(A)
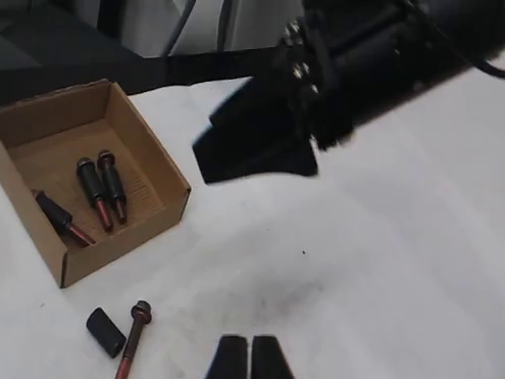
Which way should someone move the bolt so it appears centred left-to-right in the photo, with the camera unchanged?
right
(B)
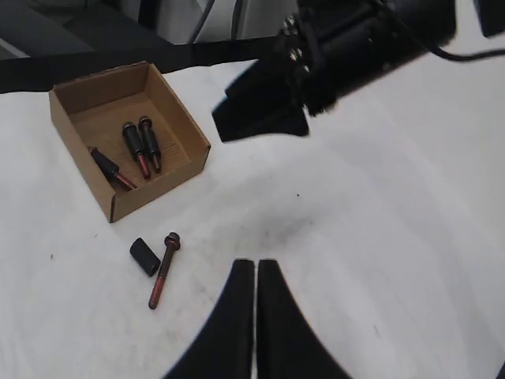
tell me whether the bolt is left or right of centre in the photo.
left
